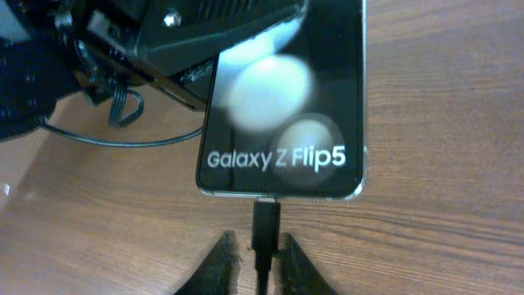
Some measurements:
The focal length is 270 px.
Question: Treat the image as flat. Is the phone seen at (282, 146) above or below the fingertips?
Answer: above

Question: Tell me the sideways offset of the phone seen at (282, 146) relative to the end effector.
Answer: right 8mm

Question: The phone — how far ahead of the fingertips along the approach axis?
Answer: 14mm

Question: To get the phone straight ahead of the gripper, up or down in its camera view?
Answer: up

